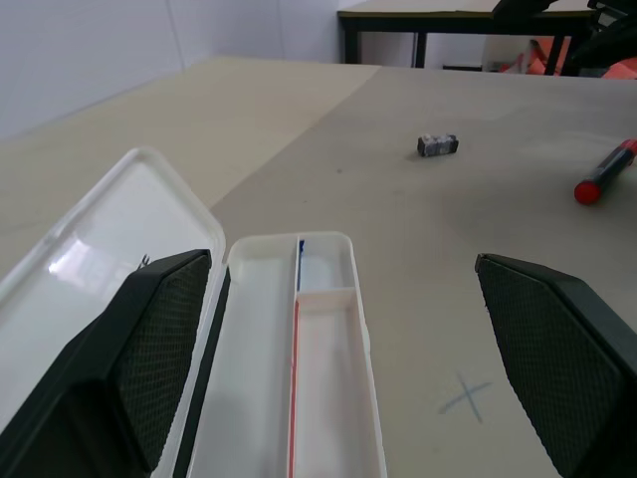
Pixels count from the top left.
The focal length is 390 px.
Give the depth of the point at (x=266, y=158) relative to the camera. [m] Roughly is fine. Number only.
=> 0.40
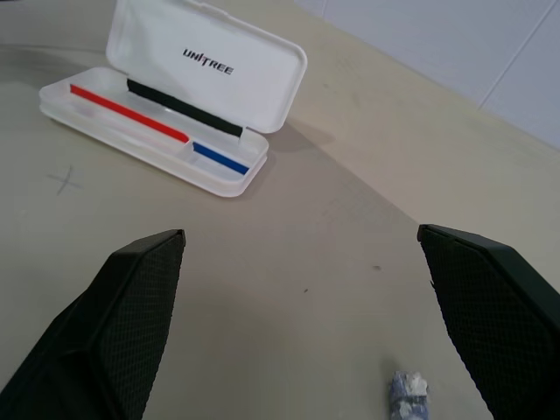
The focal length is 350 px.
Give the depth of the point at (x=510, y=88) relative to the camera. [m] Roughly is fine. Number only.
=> 0.58
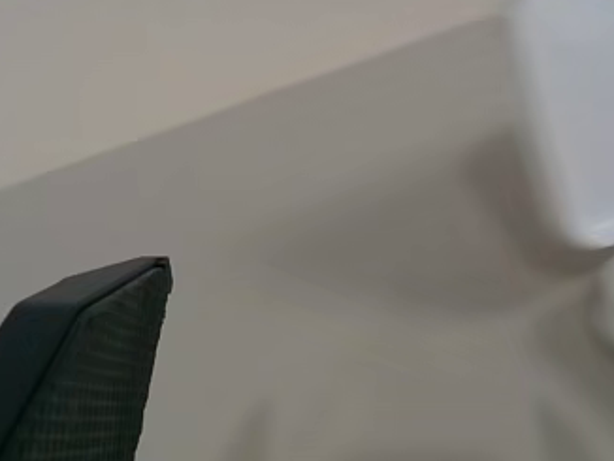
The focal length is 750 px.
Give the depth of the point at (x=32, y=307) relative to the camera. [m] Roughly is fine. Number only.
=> 0.08
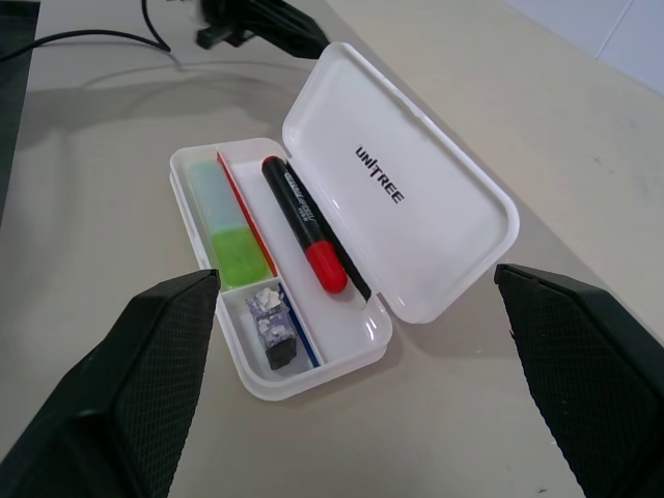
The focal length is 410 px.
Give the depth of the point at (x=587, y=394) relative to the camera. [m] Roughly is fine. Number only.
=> 0.07
